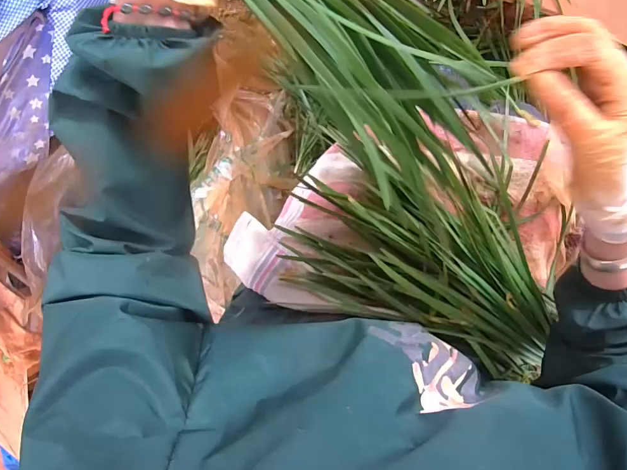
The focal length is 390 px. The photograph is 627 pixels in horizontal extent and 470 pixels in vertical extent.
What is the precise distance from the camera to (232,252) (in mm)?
497

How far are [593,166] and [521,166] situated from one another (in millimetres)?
209

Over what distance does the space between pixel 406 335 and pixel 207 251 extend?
1.289 feet

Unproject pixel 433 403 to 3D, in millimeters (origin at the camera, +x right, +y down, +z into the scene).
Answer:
(87, 126, 260)

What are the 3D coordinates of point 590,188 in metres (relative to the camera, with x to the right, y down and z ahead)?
(0.174, -0.026, 0.199)

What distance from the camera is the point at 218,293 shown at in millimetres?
634

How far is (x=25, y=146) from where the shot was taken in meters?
0.529

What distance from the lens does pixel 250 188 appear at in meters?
0.638

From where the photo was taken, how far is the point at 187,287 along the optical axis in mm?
296

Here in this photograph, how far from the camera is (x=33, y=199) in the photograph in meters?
0.584

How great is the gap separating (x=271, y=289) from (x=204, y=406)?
22.1 centimetres

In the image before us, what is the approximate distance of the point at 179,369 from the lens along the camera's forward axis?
0.232 m

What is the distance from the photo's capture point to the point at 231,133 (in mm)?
623

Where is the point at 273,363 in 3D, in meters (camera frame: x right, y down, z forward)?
(-0.027, 0.089, 0.258)

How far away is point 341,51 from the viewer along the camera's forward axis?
0.741ft
